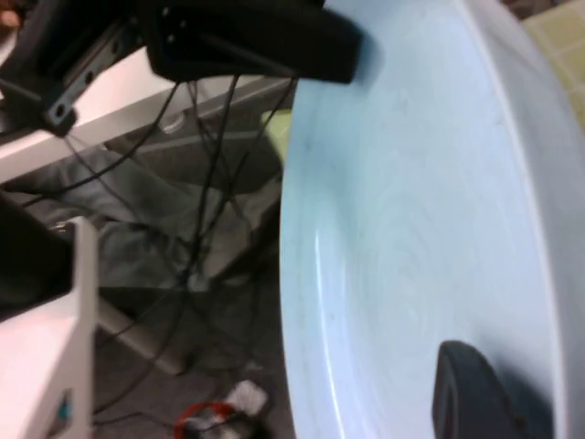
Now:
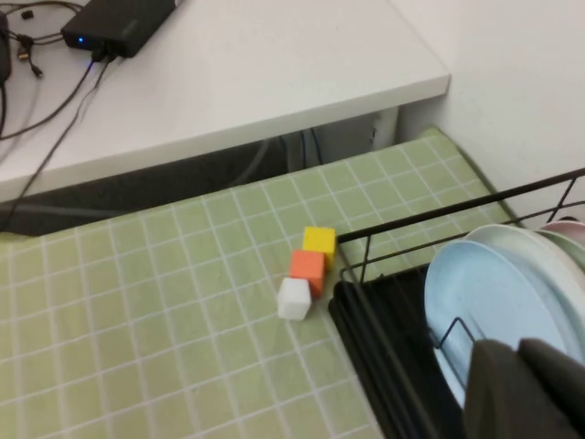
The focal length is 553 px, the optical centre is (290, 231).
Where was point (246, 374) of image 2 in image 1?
out of view
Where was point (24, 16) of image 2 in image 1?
out of view
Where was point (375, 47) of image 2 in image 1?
out of view
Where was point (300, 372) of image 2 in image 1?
out of view
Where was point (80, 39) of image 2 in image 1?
out of view
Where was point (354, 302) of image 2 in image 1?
out of view
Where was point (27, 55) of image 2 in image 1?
out of view
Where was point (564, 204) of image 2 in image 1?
out of view
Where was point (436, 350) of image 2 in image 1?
out of view
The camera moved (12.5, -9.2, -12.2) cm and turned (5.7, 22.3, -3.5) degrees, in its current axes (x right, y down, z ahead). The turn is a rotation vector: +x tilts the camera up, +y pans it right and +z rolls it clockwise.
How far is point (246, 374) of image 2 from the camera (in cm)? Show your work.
Match in image 1: out of view, so can't triangulate
Depth ≈ 56.8 cm
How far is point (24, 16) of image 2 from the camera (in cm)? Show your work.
Match in image 1: out of view, so can't triangulate
Depth ≈ 93.2 cm
